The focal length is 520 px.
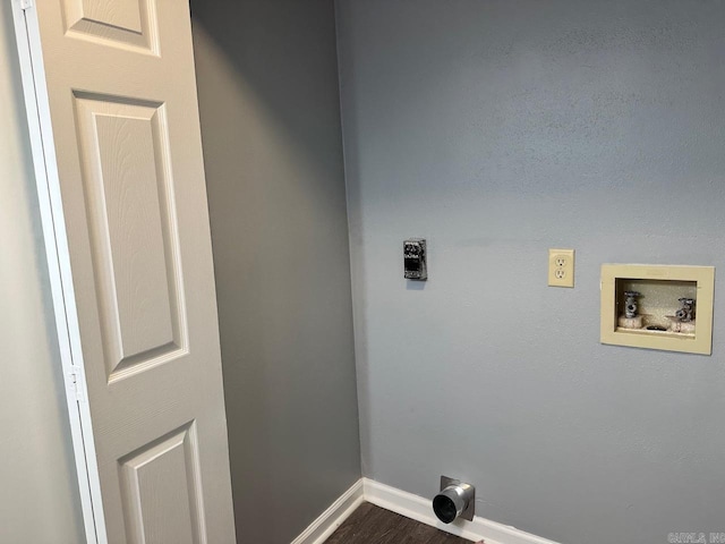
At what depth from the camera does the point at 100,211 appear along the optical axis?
1.13 m

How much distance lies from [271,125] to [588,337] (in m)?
1.26

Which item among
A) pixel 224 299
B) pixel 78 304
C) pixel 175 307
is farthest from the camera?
pixel 224 299

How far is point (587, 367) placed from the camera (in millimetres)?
1677

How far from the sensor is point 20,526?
118 cm

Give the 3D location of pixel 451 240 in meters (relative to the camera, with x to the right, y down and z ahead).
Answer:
(0.33, -0.11, 1.88)

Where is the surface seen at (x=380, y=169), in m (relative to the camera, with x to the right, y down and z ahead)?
(0.07, -0.40, 2.00)

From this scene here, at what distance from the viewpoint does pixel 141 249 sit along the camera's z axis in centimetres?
121

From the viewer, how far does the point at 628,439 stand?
164 centimetres

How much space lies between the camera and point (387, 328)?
6.88 feet

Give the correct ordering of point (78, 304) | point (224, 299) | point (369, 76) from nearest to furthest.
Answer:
point (78, 304), point (224, 299), point (369, 76)

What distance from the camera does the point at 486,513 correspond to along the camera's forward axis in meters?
1.96

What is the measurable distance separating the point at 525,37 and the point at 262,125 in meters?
0.89

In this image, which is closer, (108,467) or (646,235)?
(108,467)

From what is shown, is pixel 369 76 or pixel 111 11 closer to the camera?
pixel 111 11

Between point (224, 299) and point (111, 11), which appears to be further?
point (224, 299)

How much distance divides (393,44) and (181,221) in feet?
3.58

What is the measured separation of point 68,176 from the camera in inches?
41.8

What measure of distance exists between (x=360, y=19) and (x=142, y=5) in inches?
38.2

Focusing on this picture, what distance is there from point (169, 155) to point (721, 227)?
148 cm

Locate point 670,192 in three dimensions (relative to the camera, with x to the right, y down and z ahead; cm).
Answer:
(88, -23, 148)

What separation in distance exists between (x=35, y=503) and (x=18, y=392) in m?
0.27

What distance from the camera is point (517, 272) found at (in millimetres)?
1760
